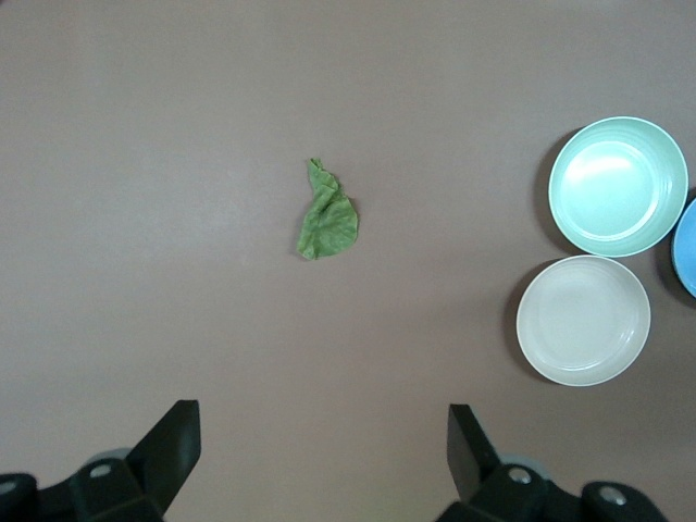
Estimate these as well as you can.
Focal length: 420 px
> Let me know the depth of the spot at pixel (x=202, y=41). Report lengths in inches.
23.7 inches
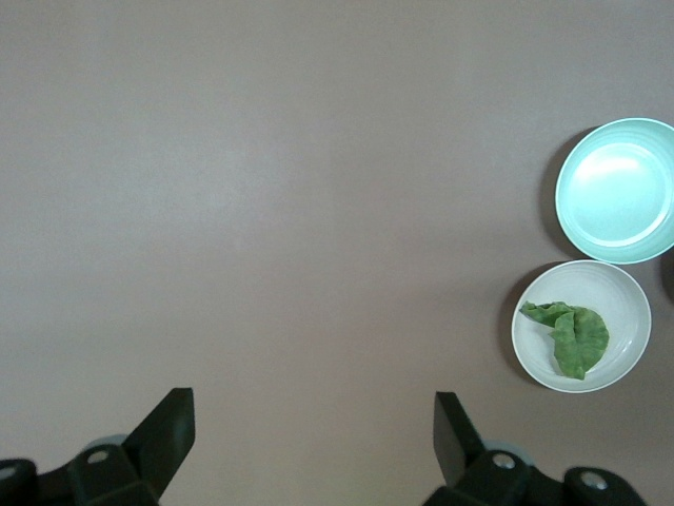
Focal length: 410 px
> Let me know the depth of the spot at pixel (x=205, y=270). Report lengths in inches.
24.0 inches
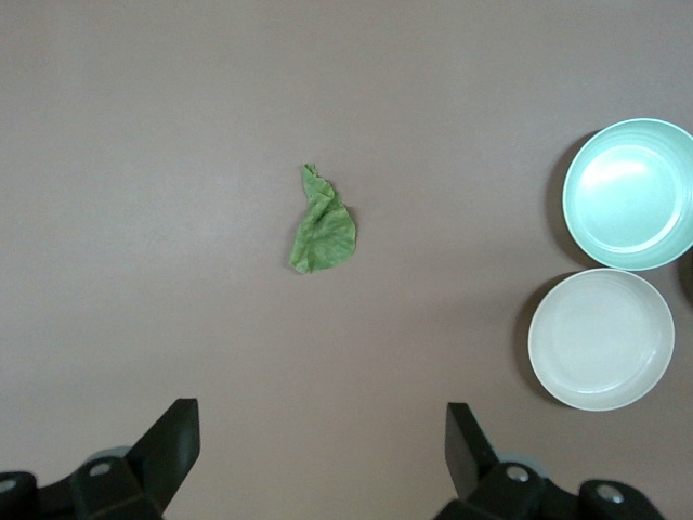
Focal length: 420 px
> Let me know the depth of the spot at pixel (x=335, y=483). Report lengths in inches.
24.1 inches
